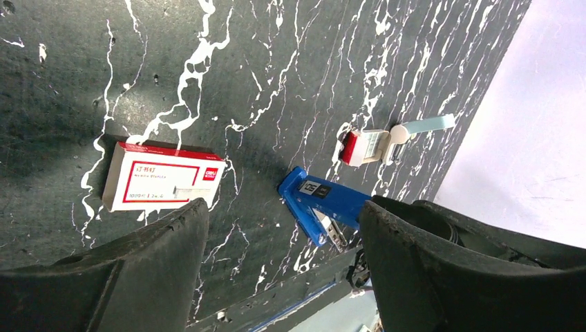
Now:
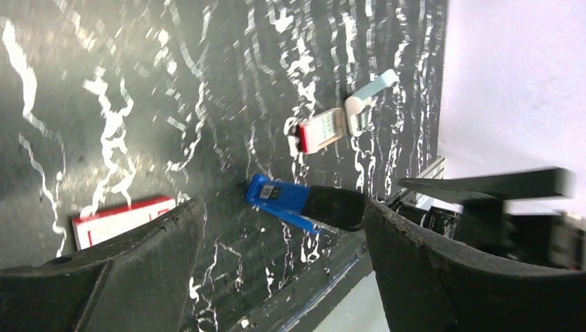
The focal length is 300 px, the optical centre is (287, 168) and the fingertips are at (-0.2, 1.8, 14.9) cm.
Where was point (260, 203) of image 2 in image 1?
[292, 196]
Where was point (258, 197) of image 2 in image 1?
[296, 190]
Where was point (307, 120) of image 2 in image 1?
[359, 131]
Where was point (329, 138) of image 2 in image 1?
[368, 157]
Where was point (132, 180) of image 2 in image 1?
[191, 123]
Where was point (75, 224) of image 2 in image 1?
[118, 148]
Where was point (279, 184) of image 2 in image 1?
[328, 183]
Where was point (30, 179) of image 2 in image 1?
[96, 75]
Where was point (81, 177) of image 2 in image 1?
[146, 98]
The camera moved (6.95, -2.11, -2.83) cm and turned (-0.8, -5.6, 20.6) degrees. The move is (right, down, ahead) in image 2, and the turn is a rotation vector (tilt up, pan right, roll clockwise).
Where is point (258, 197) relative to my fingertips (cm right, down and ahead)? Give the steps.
Match in image 1: (296, 190)
Lens distortion: small
With the camera's turn undone = (296, 190) rotated by (0.8, 5.6, -20.6) degrees = (331, 176)
Shift in x = 331 - 258 = 73 px
Pixels from centre = 331 - 287 = 44 px
Depth = (focal length · move right - pixels from centre · move ahead) / shift = (300 · 6.95 - 44 · (-2.83)) / 73 = (2085 - (-124.52)) / 73 = 2209.52 / 73 = 30.3 cm
Right of the camera = (x - centre x) · depth / focal length = (258 - 287) · 30.3 / 300 = -2.9 cm
Down from the camera = (y - centre y) · depth / focal length = (197 - 168) · 30.3 / 300 = 2.9 cm
From the fingertips = (right, down, depth) - fingertips = (-2.9, 2.9, 30.3) - (-0.2, 1.8, 14.9) = (-2.7, 1.1, 15.4) cm
Between the fingers? no
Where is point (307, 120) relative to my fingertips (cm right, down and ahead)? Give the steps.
Match in image 1: (359, 131)
Lens distortion: small
With the camera's turn undone = (359, 131) rotated by (0.8, 5.6, -20.6) degrees = (371, 97)
Shift in x = 371 - 307 = 64 px
Pixels from centre = 371 - 287 = 84 px
Depth = (focal length · move right - pixels from centre · move ahead) / shift = (300 · 6.95 - 84 · (-2.83)) / 64 = (2085 - (-237.72)) / 64 = 2322.72 / 64 = 36.3 cm
Right of the camera = (x - centre x) · depth / focal length = (307 - 287) · 36.3 / 300 = 2.4 cm
Down from the camera = (y - centre y) · depth / focal length = (120 - 168) · 36.3 / 300 = -5.8 cm
From the fingertips = (right, down, depth) - fingertips = (2.4, -5.8, 36.3) - (-0.2, 1.8, 14.9) = (2.6, -7.6, 21.4) cm
Between the fingers? no
